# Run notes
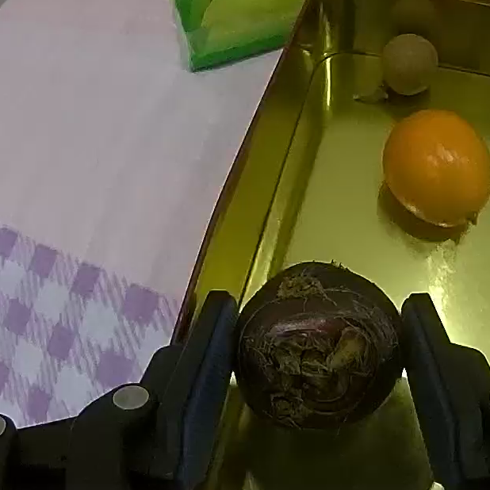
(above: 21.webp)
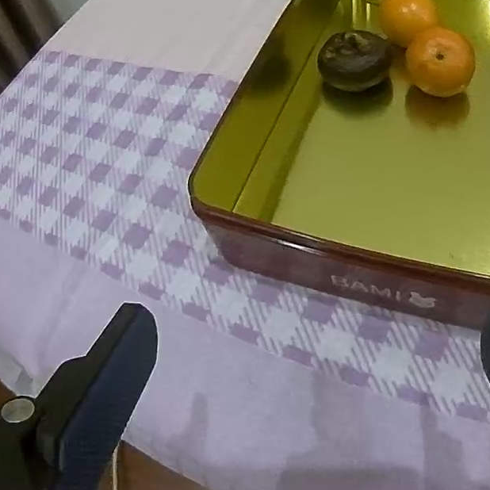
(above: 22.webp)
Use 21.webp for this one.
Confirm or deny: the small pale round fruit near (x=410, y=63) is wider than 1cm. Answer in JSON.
{"result": true}
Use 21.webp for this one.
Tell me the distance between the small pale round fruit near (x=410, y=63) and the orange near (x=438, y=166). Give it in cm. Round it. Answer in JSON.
{"result_cm": 6}
